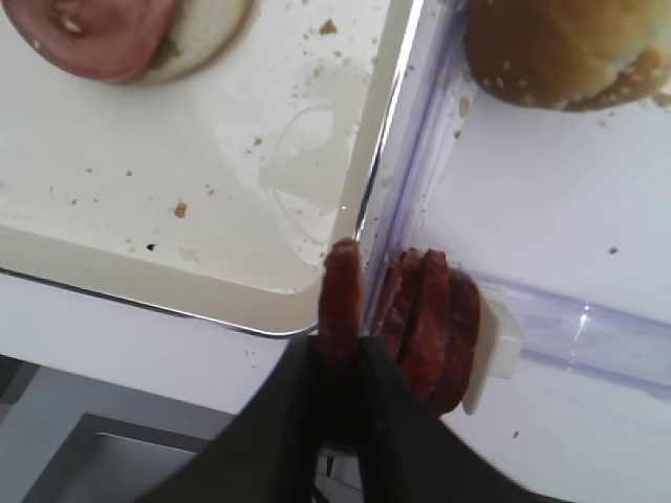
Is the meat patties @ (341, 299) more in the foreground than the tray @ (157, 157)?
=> yep
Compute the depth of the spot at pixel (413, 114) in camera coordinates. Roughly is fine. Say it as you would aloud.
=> eight inches
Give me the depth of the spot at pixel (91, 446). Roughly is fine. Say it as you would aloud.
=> eighteen inches
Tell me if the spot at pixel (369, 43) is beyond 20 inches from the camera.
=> nope
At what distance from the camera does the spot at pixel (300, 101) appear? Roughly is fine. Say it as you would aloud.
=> eight inches
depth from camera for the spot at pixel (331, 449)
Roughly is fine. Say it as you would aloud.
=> four inches
